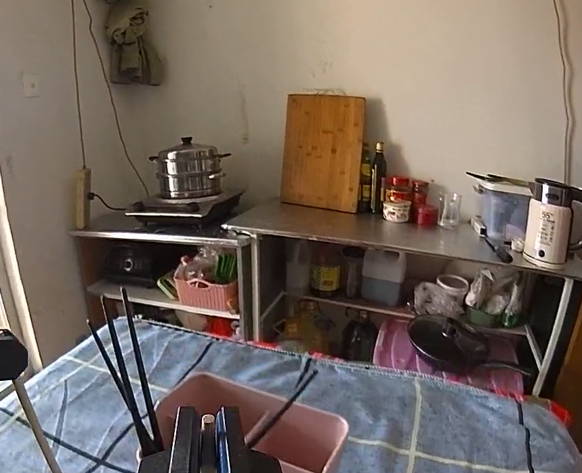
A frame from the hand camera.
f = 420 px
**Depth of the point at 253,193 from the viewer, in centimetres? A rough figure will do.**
175 cm from the camera.

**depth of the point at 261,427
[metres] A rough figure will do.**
0.32 m.

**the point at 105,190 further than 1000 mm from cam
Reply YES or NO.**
YES

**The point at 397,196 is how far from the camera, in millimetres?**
About 1500 mm.

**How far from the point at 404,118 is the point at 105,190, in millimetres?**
approx 1225 mm

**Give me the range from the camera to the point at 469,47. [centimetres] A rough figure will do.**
The camera is 136 cm from the point at 469,47.

